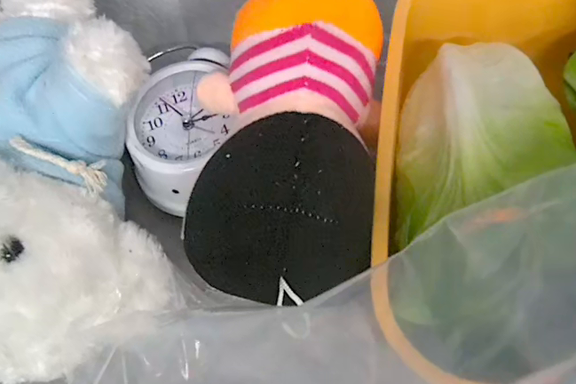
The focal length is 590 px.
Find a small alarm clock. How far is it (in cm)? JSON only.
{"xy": [178, 130], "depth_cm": 37.5}
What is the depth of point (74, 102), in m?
0.307
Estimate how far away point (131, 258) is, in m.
0.326
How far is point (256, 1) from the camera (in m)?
0.333
